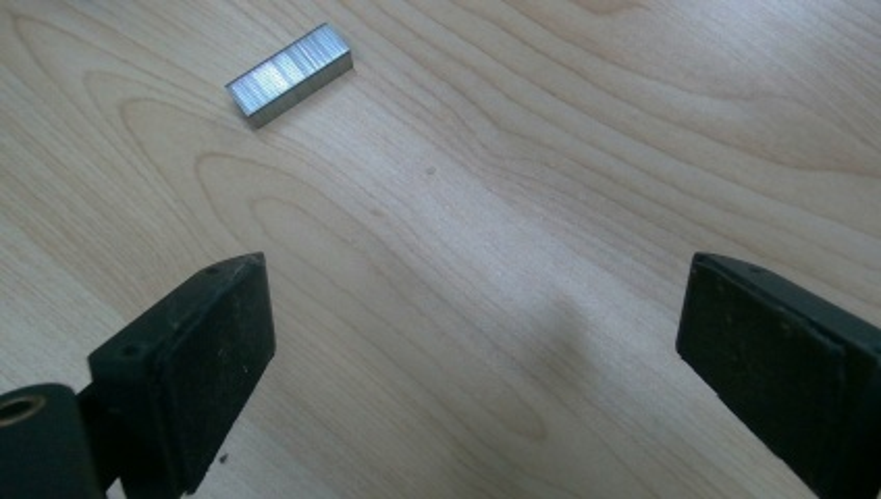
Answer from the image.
The true length of the small silver staple strip @ <306, 65>, not its pixel size, is 1.4 inches.
The small silver staple strip @ <306, 65> is roughly 0.6 inches across.
The small silver staple strip @ <306, 65> has a depth from the camera of 5.2 inches.
